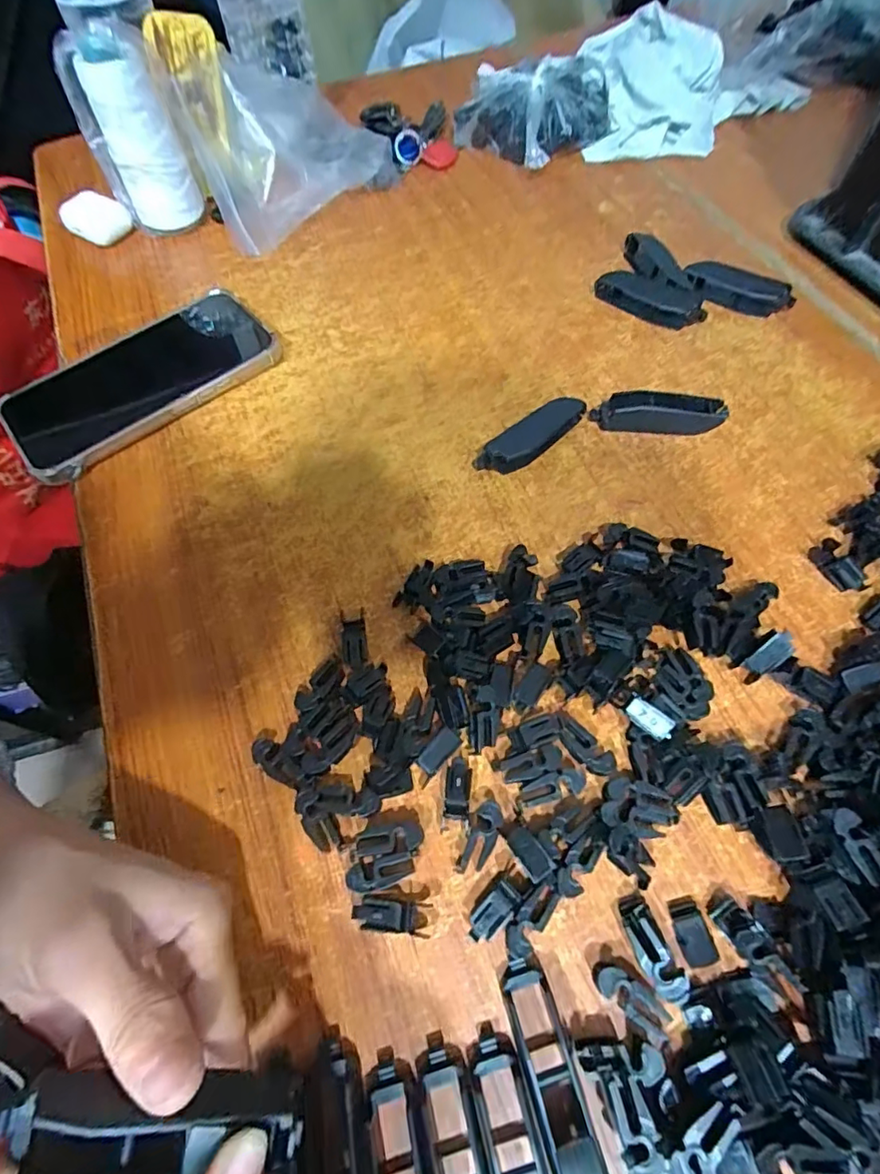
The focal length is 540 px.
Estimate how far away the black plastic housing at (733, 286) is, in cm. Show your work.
Edge pixels: (683, 270), (793, 304)
Actual span ≈ 7.9 cm
Apparent span = √((793 - 683)² + (304 - 270)²) = 115 px
Distance from the camera = focal length × actual span / apparent span = 540 × 7.9 / 115 = 37.1 cm
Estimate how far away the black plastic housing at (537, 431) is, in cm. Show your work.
Edge pixels: (478, 470), (579, 399)
Actual span ≈ 7.2 cm
Apparent span = √((579 - 478)² + (470 - 399)²) = 123 px
Distance from the camera = focal length × actual span / apparent span = 540 × 7.2 / 123 = 31.6 cm
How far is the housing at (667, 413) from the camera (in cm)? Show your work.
Edge pixels: (592, 409), (728, 417)
Actual span ≈ 8.2 cm
Apparent span = √((728 - 592)² + (417 - 409)²) = 136 px
Distance from the camera = focal length × actual span / apparent span = 540 × 8.2 / 136 = 32.6 cm
